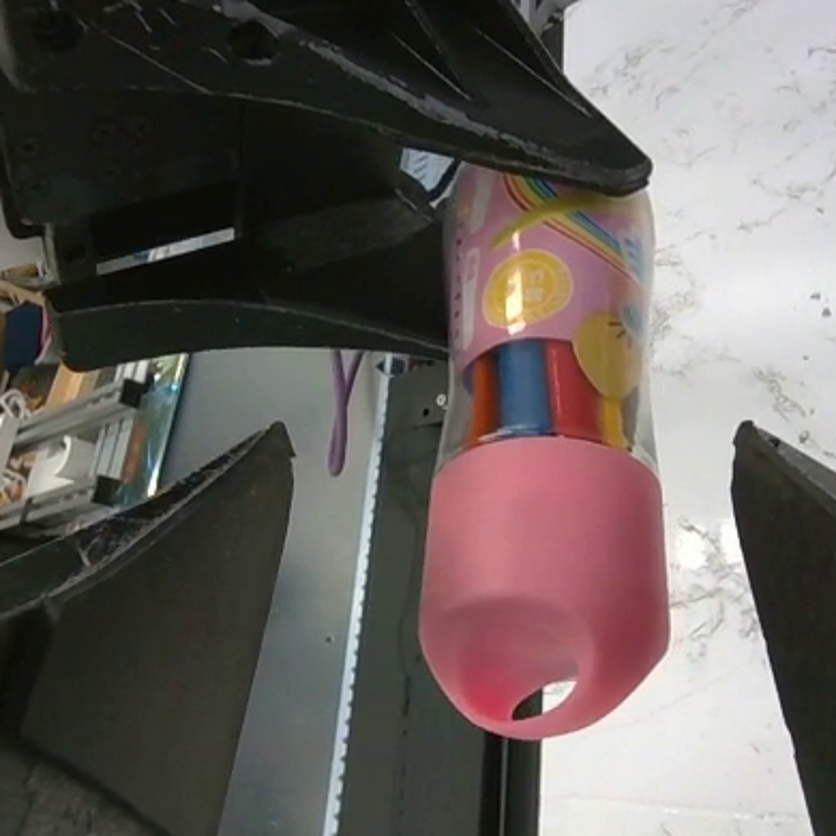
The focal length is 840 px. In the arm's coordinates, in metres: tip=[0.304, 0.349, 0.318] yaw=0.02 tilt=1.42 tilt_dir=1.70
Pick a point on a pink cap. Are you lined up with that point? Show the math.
Pink cap: at (543, 558)
Where the gripper would land if lowered vertically: (510, 451)
Offset right in the picture ≈ 0.011 m
Offset up in the picture ≈ -0.022 m
Picture right, in the arm's axes = (cos(yaw), sin(yaw)) = (cos(0.02), sin(0.02)) = (1.000, 0.020)
Picture up, in the arm's axes = (-sin(yaw), cos(yaw)) = (-0.020, 1.000)
Move = offset right * picture right + offset up * picture up = 0.011 * (1.000, 0.020) + (-0.022) * (-0.020, 1.000) = (0.011, -0.022) m
Goal = tip + move = (0.304, 0.349) + (0.011, -0.022) = (0.315, 0.327) m
Length of the move = sqrt(0.011^2 + (-0.022)^2) = 0.025 m
Lined up (within 0.02 m)? 0.025 >= 0.02, so no
